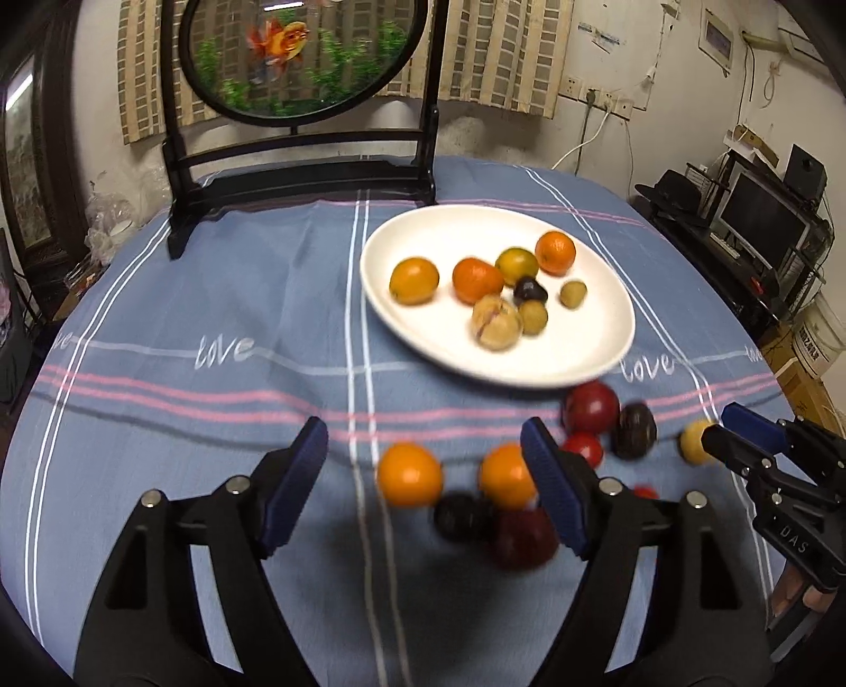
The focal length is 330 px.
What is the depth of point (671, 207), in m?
0.86
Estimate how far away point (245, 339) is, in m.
0.22
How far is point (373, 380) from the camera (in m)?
0.23
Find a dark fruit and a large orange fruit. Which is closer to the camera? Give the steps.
Dark fruit: at (635, 433), depth ≈ 17.7 cm
Large orange fruit: at (477, 280), depth ≈ 26.0 cm
Comparison: 17.7 < 26.0
Closer to the camera: dark fruit
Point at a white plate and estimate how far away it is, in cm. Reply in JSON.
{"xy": [580, 344], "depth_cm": 26.0}
